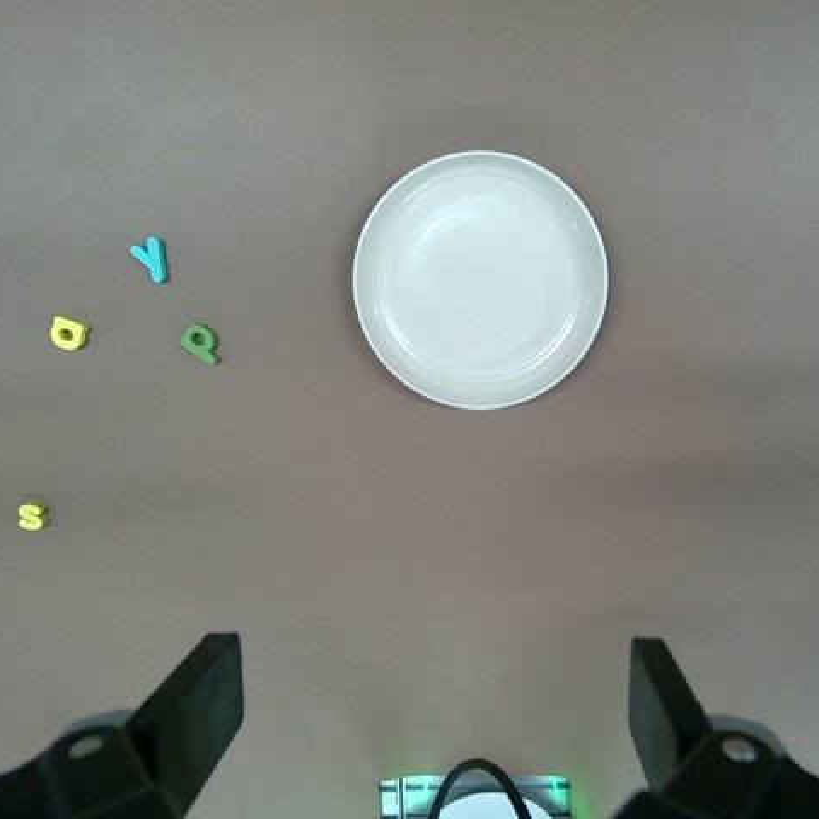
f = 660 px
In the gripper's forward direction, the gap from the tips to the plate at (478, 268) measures 382 mm.
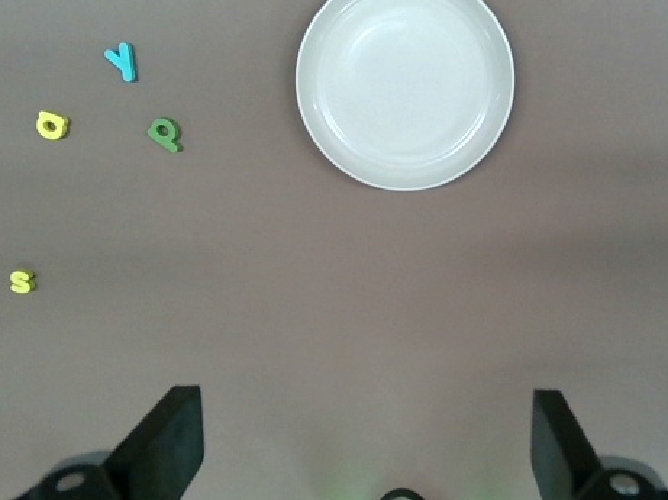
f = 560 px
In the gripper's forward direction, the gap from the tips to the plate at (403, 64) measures 375 mm.
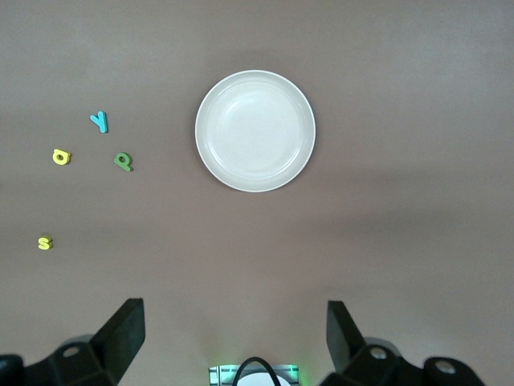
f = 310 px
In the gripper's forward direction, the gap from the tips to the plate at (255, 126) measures 381 mm.
